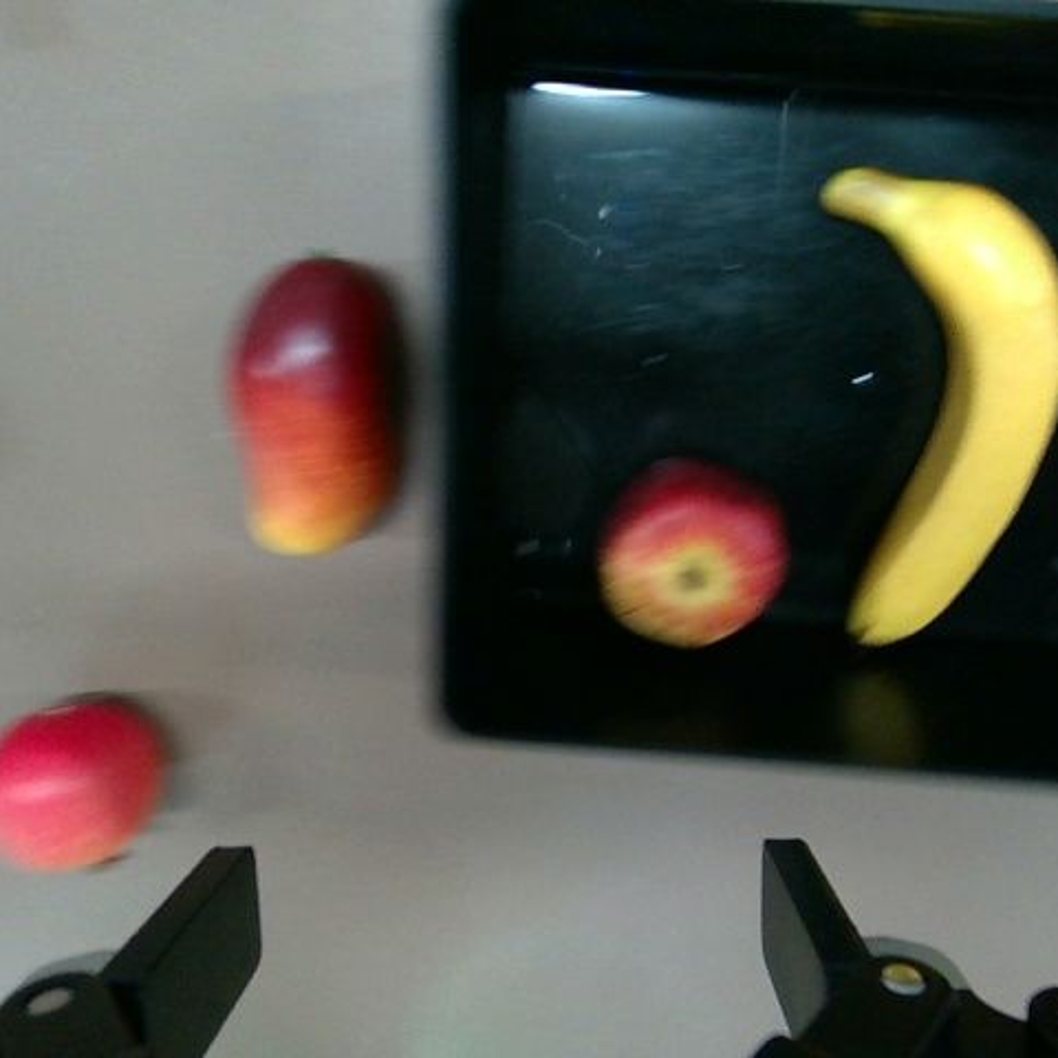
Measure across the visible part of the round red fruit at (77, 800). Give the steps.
Actual size ≈ 7.6 cm
Endpoints: (46, 708), (98, 862)
Apparent size = √((98 - 46)² + (862 - 708)²) = 163 px
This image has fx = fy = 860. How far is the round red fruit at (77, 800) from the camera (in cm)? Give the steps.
Distance from the camera = focal length · actual size / apparent size = 860 · 7.6 / 163 = 40.1 cm
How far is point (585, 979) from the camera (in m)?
0.498
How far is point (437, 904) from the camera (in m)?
0.482
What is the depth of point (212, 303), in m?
0.358
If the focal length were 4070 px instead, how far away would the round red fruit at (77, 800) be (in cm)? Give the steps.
Distance from the camera = focal length · actual size / apparent size = 4070 · 7.6 / 163 = 189.8 cm
